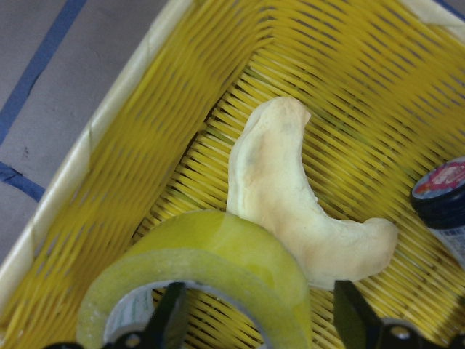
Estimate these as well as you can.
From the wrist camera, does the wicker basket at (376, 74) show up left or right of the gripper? right
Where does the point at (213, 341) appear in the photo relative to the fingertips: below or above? below
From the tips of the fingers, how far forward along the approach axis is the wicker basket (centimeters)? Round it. 5 cm
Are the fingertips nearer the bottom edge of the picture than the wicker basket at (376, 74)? yes
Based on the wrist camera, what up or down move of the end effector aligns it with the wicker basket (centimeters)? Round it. 11 cm up
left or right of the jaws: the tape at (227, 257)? left
